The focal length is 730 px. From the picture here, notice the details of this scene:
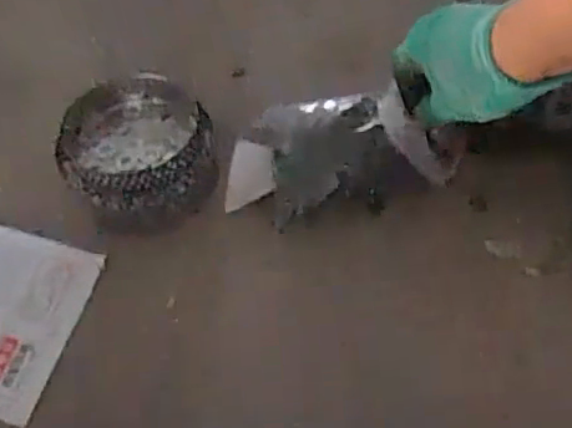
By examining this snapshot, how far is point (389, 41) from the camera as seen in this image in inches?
43.42

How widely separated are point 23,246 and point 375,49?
69.0 cm

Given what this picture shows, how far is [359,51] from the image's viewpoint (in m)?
1.114

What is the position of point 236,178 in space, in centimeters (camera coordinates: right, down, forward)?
(-4.0, -2.8, 58.7)

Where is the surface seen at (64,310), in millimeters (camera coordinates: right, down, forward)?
(-163, 71, 544)

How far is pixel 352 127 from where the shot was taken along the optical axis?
556 mm

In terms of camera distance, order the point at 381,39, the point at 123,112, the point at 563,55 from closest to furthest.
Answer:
the point at 563,55 < the point at 123,112 < the point at 381,39

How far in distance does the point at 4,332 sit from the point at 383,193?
0.298m

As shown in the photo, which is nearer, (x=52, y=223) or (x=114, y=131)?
(x=114, y=131)

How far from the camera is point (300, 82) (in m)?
1.166

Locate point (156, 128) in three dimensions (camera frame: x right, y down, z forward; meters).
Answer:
(-0.105, -0.069, 0.596)

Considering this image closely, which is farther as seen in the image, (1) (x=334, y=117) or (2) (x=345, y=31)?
(2) (x=345, y=31)

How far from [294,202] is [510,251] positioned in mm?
168

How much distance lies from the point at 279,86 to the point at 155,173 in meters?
0.646

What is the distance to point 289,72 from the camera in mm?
1168

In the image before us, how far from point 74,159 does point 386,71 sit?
652 millimetres

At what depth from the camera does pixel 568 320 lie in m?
0.590

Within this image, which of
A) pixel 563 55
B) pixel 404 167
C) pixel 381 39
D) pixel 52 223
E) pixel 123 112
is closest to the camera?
pixel 563 55

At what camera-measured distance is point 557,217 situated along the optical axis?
558mm

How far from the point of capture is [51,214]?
2.750ft

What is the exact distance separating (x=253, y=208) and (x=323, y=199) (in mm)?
66

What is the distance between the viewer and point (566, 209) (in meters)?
0.557
